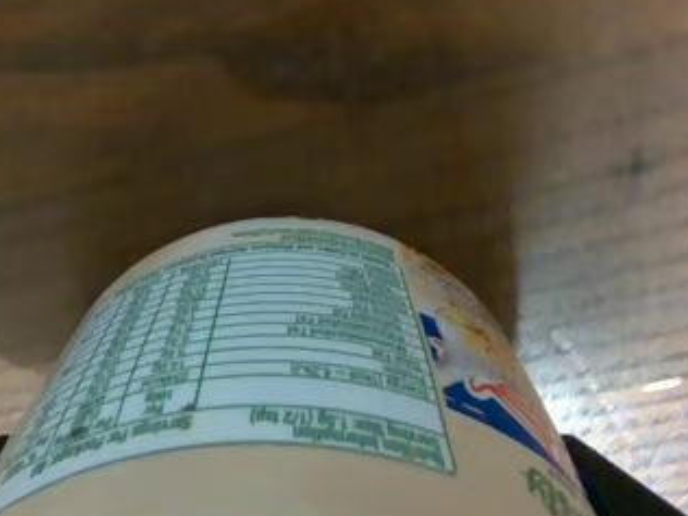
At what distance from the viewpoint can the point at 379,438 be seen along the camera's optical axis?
0.064 meters

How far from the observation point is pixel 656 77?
0.090m

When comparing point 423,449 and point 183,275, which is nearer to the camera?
point 423,449

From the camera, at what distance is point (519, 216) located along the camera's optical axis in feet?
0.316

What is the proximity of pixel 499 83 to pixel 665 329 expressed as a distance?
0.044 meters

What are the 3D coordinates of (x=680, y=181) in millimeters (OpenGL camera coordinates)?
(43, 10, -96)

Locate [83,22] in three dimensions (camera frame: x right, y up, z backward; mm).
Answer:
(-32, 29, -82)

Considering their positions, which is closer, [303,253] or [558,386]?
[303,253]

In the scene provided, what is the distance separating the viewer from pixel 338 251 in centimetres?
8.9

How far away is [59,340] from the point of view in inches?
3.96

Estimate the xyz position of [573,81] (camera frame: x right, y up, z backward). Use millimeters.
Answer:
(28, 22, -89)

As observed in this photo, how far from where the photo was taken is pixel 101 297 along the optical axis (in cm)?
9.7

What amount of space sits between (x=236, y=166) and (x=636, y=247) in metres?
0.055

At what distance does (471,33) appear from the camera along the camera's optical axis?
0.282ft

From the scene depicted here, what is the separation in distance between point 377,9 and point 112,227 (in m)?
0.045

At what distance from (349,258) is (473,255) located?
0.020 m

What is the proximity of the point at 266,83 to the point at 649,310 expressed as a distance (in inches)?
2.44

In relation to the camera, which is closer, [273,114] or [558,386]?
[273,114]

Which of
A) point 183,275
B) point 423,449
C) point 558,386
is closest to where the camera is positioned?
point 423,449

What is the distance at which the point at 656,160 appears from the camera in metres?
0.094

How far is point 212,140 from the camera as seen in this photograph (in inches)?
3.52

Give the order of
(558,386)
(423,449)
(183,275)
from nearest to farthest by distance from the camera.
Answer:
(423,449) → (183,275) → (558,386)
